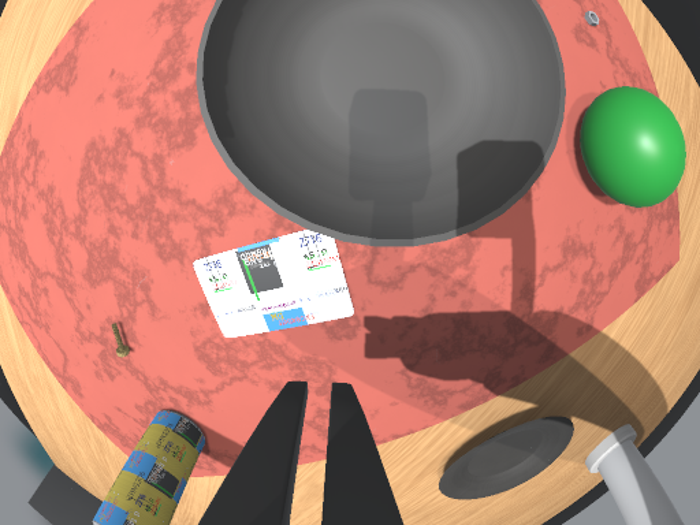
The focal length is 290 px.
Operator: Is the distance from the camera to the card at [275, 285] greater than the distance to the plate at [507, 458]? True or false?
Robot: False
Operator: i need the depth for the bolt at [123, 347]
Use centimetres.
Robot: 17.4 centimetres
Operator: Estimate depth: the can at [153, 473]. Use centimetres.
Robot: 13.8 centimetres
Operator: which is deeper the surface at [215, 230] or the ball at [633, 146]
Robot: The surface at [215, 230]
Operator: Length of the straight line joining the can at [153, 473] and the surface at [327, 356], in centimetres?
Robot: 16.8 centimetres
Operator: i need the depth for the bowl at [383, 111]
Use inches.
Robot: 4.9 inches
